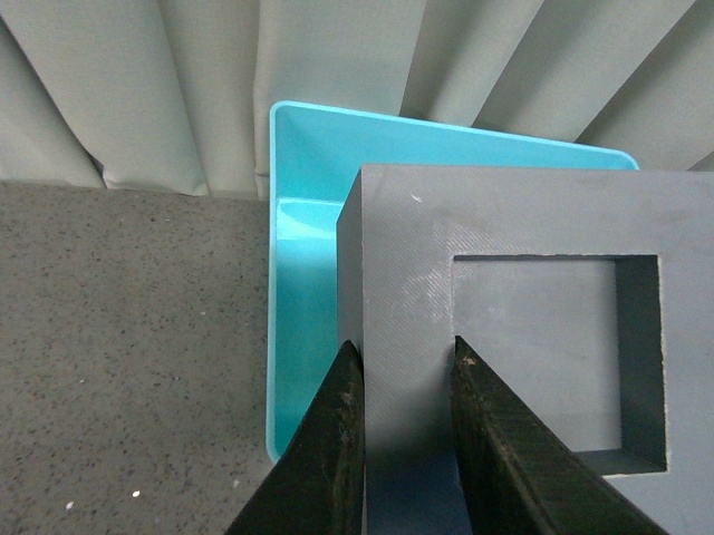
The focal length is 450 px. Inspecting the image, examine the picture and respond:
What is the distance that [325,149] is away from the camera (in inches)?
13.60

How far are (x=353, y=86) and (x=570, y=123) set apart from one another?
0.200 metres

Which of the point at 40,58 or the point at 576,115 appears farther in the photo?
the point at 576,115

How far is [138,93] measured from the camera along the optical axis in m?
0.273

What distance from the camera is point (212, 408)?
301 millimetres

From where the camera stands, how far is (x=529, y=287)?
0.110 meters

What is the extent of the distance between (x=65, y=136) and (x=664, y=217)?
35.6 centimetres

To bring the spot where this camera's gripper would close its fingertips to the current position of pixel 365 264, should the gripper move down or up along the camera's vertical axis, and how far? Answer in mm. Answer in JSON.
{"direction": "up", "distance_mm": 20}

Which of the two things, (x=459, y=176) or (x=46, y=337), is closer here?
(x=459, y=176)

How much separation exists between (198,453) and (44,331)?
0.436ft

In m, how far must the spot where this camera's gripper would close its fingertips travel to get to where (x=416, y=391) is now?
0.013

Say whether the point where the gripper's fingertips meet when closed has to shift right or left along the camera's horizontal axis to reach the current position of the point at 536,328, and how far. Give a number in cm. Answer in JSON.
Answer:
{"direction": "right", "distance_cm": 3.4}

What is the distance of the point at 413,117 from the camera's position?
35.5cm

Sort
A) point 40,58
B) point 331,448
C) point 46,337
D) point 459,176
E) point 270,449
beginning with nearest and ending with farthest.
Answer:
point 331,448 < point 459,176 < point 270,449 < point 40,58 < point 46,337

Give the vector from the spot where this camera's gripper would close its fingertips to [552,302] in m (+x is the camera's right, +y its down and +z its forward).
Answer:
(0.039, -0.011, 0.009)

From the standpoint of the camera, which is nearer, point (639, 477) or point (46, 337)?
point (639, 477)

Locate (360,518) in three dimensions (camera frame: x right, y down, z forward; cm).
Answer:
(0.1, 4.7, 8.5)

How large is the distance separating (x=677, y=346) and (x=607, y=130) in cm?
38.8

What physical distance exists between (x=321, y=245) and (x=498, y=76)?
187 millimetres

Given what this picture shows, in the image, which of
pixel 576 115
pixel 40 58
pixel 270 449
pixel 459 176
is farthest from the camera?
pixel 576 115

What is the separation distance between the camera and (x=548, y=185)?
9.8 centimetres

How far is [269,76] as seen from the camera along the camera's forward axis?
281mm

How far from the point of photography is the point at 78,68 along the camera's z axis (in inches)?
9.64

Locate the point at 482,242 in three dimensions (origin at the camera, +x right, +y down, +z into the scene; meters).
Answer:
(0.027, -0.007, 0.096)

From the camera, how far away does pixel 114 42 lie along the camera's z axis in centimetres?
24.0

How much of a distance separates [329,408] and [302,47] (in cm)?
24.7

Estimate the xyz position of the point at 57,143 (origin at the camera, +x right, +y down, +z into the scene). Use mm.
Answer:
(-212, -93, 313)
